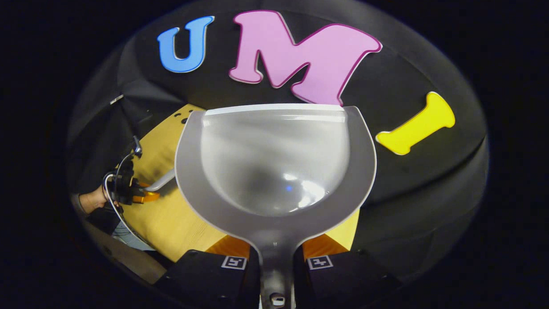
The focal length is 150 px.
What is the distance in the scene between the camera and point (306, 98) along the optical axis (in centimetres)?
37.4

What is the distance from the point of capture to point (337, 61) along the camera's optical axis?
9.58 inches

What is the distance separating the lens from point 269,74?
1.132 ft

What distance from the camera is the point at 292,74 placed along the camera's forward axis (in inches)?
12.80

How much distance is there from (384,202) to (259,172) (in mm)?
709

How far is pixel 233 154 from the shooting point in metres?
0.158

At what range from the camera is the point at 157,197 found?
334 millimetres

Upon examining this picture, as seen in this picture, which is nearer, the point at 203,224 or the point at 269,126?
the point at 269,126

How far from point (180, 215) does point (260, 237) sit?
444 millimetres

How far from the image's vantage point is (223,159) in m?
0.156

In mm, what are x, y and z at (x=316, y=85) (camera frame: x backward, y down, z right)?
(-328, -209, 113)

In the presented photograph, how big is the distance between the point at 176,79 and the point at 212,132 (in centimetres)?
59.8

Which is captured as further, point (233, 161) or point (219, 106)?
point (219, 106)

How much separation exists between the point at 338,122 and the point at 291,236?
15.1cm

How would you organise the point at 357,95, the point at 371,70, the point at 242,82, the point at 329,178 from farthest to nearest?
the point at 242,82 → the point at 357,95 → the point at 371,70 → the point at 329,178

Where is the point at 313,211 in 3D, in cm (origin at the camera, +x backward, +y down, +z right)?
(-12.6, 6.3, 3.9)

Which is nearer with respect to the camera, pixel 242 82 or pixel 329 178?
pixel 329 178

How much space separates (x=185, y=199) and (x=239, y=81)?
1.453ft

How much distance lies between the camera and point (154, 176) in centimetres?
44.8

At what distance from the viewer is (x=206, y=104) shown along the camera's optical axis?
1.872 feet

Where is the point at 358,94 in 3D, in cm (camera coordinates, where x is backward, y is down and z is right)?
(-29.5, -18.2, 22.0)

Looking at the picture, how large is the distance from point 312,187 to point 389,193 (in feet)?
2.081

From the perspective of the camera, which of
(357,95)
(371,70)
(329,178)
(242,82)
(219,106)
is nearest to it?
(329,178)
